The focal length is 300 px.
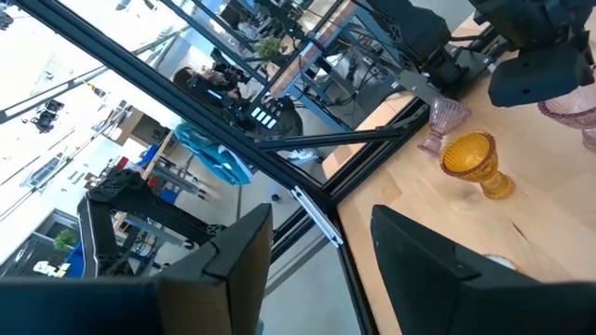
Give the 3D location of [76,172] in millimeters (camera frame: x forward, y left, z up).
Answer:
(4129, 3024, -91)

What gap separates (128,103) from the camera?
430.2 cm

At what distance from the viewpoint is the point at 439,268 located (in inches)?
2.56

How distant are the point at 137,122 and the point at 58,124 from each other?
0.941 m

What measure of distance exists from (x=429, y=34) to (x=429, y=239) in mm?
537

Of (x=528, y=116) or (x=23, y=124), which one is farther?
(x=23, y=124)

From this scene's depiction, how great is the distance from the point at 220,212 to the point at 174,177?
4.214 feet

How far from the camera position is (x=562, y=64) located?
0.249m

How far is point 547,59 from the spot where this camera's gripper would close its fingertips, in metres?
0.284

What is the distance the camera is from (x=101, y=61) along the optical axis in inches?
19.20

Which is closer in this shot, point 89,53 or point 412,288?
point 412,288

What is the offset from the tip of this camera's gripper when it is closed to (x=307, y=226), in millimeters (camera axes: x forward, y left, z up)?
(606, -16, -124)

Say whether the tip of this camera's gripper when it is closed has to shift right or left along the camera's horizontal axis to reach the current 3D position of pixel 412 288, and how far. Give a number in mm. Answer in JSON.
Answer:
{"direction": "right", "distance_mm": 19}

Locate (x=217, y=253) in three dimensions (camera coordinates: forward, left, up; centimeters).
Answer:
(6.8, 1.8, -2.0)

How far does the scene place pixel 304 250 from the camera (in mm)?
2054

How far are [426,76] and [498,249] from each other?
370 millimetres

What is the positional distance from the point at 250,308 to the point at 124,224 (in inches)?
158.33

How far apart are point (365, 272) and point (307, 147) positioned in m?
0.253

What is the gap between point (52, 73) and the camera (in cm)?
356.4

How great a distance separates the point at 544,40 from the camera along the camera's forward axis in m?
0.281

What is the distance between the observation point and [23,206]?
3.803m

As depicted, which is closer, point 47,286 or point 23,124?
point 47,286

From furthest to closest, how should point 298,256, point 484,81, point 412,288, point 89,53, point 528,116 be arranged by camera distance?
point 298,256
point 484,81
point 89,53
point 528,116
point 412,288

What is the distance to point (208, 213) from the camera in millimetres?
4196

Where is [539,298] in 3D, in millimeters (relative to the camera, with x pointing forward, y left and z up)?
(42, -34, -19)

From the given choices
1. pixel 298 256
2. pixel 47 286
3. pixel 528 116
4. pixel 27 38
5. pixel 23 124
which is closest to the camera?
pixel 47 286

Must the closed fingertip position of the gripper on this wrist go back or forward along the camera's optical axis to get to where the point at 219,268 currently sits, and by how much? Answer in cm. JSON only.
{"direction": "back", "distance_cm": 4.8}
